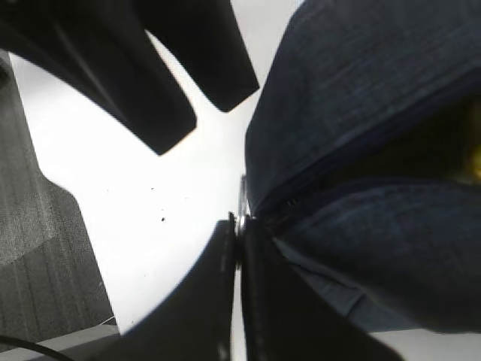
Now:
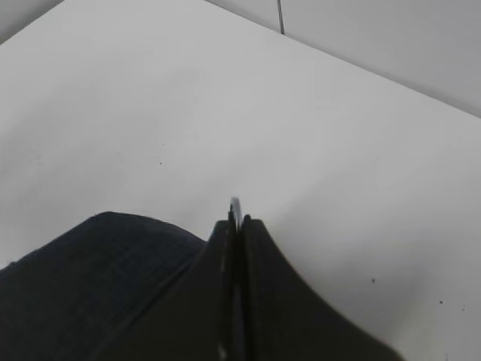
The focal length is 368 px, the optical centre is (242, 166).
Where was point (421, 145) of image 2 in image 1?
out of view
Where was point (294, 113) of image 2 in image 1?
out of view
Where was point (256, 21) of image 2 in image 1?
out of view
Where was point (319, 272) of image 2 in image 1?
out of view
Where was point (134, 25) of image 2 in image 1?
out of view
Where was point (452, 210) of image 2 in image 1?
out of view
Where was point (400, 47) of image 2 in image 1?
out of view
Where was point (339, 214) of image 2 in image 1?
out of view
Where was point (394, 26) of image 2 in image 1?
out of view
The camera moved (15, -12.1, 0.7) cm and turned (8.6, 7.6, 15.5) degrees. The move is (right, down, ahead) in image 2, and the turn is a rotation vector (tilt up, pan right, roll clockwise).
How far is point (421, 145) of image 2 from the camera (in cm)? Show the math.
Match in image 1: out of view, so can't triangulate
Depth ~ 34.3 cm
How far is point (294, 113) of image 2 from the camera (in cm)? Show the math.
Match in image 1: out of view, so can't triangulate
Depth ~ 39.9 cm
